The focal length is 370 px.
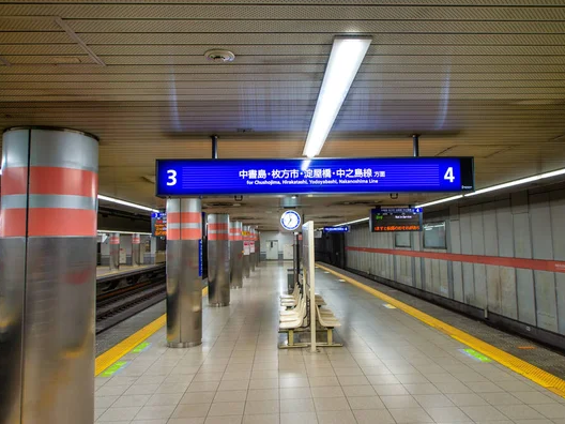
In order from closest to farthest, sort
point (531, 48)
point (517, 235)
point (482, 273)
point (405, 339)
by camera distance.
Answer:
point (531, 48), point (405, 339), point (517, 235), point (482, 273)

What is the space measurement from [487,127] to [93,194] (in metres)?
4.19

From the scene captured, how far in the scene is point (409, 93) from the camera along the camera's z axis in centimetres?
308

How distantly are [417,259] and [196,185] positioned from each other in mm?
13986

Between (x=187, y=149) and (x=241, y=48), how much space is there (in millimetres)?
2750

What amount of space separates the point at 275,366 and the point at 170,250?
2976mm

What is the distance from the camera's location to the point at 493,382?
4.91 metres

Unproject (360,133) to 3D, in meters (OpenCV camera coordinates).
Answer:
(0.88, -0.89, 4.21)

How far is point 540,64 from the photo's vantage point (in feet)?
8.41

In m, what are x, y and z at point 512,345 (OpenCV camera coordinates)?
(4.89, 2.83, 7.82)

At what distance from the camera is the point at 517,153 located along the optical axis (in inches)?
206

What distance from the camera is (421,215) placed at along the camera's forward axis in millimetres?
11690

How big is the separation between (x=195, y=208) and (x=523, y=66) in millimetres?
5867

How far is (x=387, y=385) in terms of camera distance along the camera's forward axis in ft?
16.1

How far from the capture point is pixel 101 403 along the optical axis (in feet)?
15.1

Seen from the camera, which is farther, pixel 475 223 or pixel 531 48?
pixel 475 223

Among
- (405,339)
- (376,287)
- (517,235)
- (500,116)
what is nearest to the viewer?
(500,116)

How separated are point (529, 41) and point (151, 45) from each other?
232 cm

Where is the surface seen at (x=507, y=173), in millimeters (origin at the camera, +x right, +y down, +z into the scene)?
(4195, -707, 6846)

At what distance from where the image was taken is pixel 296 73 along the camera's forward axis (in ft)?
8.87

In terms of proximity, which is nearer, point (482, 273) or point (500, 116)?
point (500, 116)

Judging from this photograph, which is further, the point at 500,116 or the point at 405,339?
the point at 405,339

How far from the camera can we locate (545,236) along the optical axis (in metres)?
8.32
